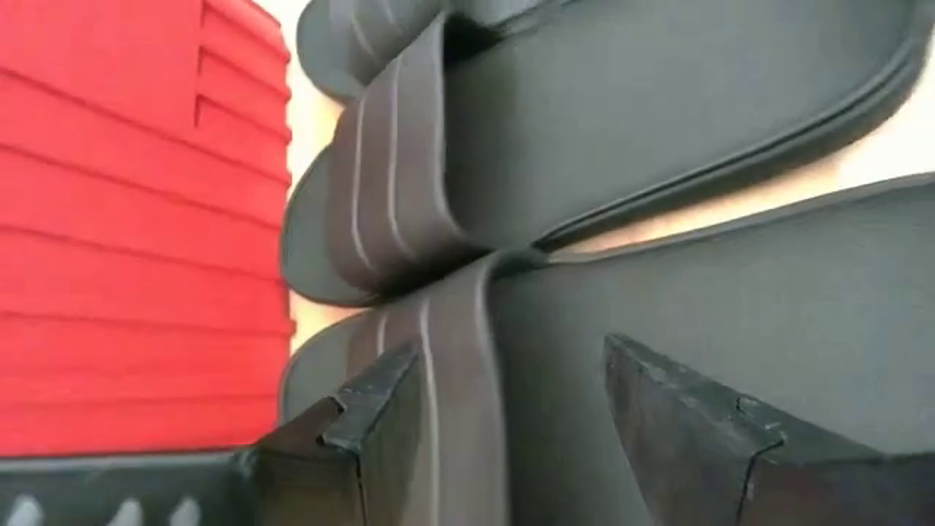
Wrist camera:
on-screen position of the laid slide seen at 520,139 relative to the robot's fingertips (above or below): Above.
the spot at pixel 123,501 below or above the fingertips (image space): Below.
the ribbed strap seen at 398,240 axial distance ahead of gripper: 6.9 cm.
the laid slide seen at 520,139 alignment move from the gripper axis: Right: 0.9 cm, then up: 4.0 cm.
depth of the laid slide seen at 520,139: 18.3 cm.
